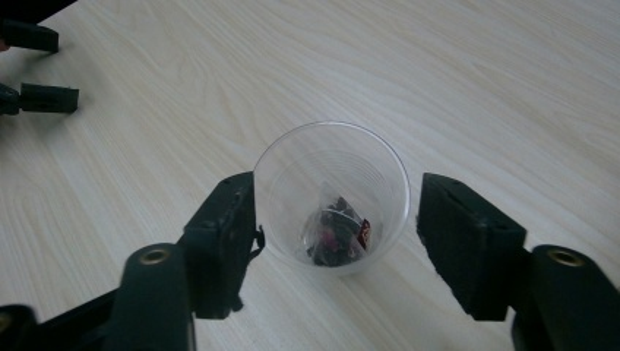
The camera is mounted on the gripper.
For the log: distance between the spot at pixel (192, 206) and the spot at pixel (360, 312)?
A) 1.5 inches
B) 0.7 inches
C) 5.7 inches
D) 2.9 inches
C
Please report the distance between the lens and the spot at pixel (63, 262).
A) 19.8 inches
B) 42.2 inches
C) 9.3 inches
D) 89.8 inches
C
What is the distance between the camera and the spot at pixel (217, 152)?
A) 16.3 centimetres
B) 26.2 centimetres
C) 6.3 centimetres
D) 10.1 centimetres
B
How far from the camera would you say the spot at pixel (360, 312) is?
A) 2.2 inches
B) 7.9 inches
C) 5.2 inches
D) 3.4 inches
B
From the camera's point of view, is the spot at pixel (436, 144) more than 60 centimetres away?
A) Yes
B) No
B
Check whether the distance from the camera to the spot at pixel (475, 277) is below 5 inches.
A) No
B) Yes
B
